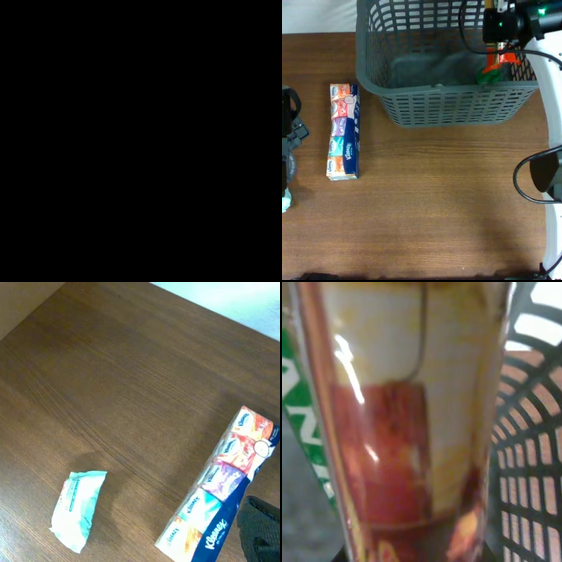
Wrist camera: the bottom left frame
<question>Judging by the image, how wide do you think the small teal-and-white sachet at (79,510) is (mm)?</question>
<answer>61 mm.</answer>
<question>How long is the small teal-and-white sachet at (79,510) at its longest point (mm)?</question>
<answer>114 mm.</answer>
